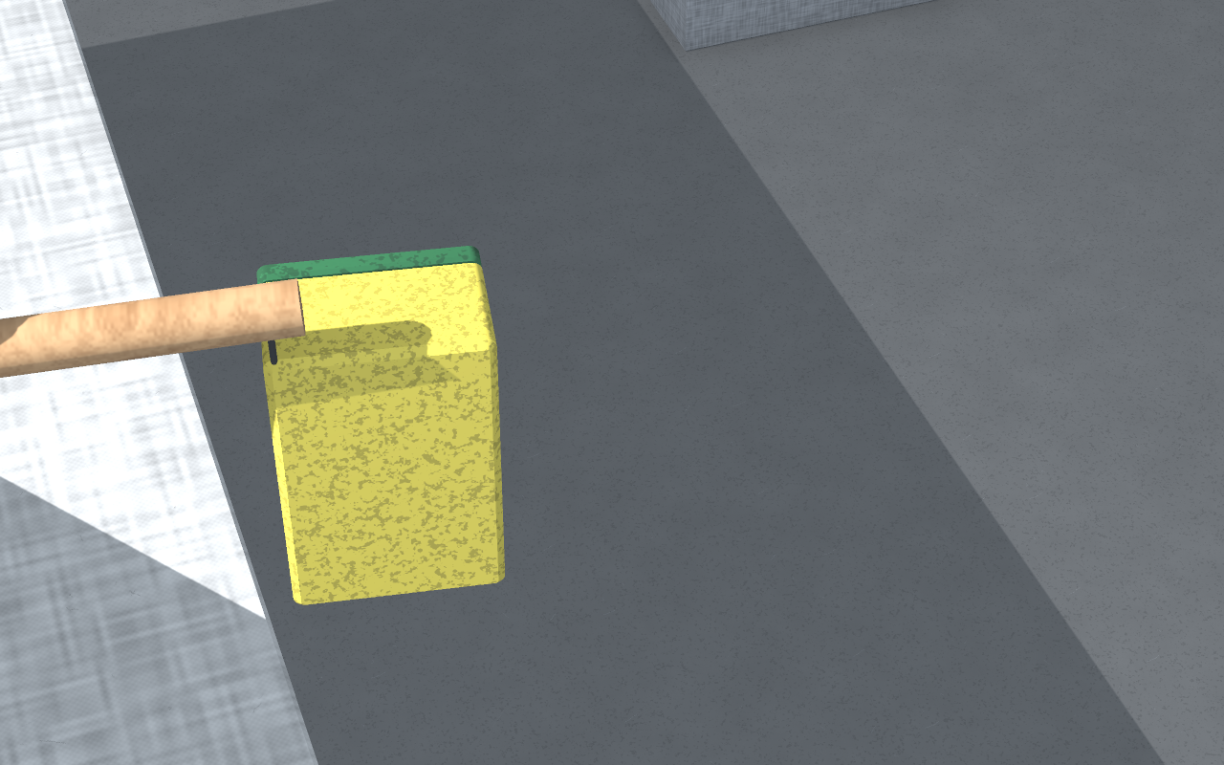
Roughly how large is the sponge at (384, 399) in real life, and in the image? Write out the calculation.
True span ≈ 9.3 cm
Edges: (368, 255), (406, 592)
Span in the image = √((406 − 368)² + (592 − 255)²) = 339 px
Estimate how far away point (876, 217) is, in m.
2.379
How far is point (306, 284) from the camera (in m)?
0.544
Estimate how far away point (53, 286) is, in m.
1.123
